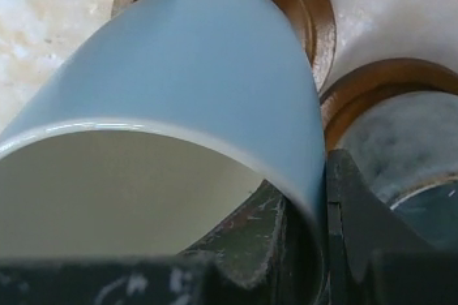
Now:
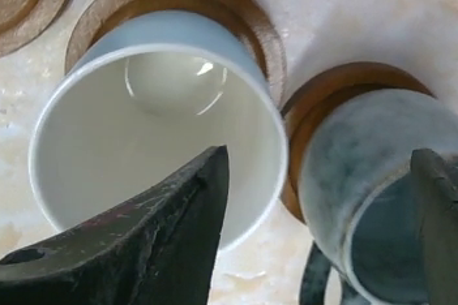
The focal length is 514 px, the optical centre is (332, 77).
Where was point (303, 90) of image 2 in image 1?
[349, 77]
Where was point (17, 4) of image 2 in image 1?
out of view
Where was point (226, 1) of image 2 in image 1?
out of view
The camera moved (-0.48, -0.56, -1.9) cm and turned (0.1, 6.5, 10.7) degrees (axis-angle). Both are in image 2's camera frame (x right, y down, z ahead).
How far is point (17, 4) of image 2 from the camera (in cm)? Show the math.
Match in image 1: out of view, so can't triangulate
Estimated depth ~ 23.5 cm
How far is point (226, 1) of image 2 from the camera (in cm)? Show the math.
Match in image 1: out of view, so can't triangulate
Estimated depth ~ 25.5 cm
